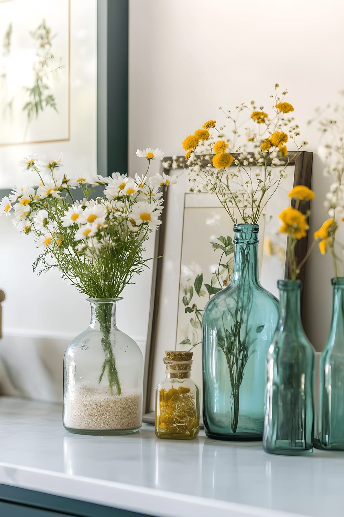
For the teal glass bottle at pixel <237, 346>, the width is 8.2 cm.
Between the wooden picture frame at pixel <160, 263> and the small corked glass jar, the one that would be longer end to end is the wooden picture frame.
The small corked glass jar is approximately 5.6 cm in width.
